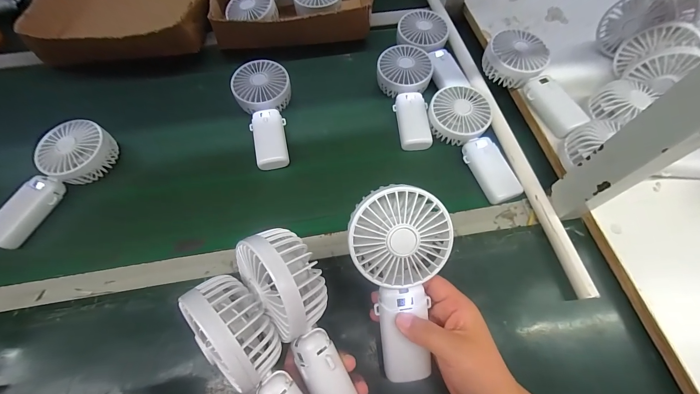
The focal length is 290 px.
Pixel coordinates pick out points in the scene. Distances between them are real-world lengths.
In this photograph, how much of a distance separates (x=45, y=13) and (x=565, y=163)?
0.87 m

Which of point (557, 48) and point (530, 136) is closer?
point (530, 136)

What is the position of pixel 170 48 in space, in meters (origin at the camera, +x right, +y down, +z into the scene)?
(-0.298, -0.247, 0.489)

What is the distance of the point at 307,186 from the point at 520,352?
0.36m

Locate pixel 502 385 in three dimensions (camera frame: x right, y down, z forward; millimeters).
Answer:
(118, 147, 229)

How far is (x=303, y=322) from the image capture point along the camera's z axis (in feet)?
0.72

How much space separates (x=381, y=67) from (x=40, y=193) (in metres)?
0.50

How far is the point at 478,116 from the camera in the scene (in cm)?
41.8

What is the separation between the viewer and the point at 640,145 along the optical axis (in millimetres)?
254

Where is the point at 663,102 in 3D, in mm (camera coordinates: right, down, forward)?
(245, -74, 230)

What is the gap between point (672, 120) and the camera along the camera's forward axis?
227 mm

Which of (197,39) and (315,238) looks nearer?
(315,238)

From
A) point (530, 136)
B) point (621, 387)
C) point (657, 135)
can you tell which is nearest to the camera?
point (657, 135)

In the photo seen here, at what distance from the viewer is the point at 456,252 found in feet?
1.18

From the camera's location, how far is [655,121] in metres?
0.24

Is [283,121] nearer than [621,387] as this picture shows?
No

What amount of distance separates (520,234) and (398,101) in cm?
25.3

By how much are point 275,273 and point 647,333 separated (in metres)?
0.39

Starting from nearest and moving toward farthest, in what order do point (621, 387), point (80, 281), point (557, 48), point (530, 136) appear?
point (621, 387)
point (80, 281)
point (530, 136)
point (557, 48)

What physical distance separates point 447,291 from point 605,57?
48.9 centimetres

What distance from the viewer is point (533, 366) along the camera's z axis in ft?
1.02

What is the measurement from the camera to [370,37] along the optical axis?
0.55 meters

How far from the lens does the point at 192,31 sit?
50.1 centimetres
